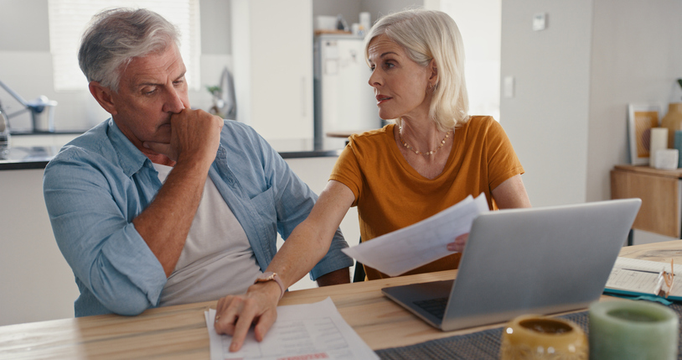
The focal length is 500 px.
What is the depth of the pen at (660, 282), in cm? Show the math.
Edge pixels: (664, 268), (655, 295)
Physical size across the view ≈ 5.0 cm
Size in pixels = √((664 - 655)² + (295 - 268)²) = 28 px
Distance = focal length × physical size / size in pixels = 500 × 5.0 / 28 = 89.3 cm
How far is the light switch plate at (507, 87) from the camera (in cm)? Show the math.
Edge pixels: (508, 75), (508, 98)
Physical size across the view ≈ 15.3 cm
Size in pixels = 98 - 75 = 23 px
Distance = focal length × physical size / size in pixels = 500 × 15.3 / 23 = 332.6 cm
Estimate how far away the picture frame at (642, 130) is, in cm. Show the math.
Edge pixels: (643, 104), (643, 164)
Physical size across the view ≈ 34.8 cm
Size in pixels = 164 - 104 = 60 px
Distance = focal length × physical size / size in pixels = 500 × 34.8 / 60 = 290.0 cm
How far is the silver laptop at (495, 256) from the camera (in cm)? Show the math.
Edge pixels: (382, 289), (620, 249)
Physical size across the view ≈ 34.6 cm
Size in pixels = √((620 - 382)² + (289 - 249)²) = 241 px
Distance = focal length × physical size / size in pixels = 500 × 34.6 / 241 = 71.8 cm
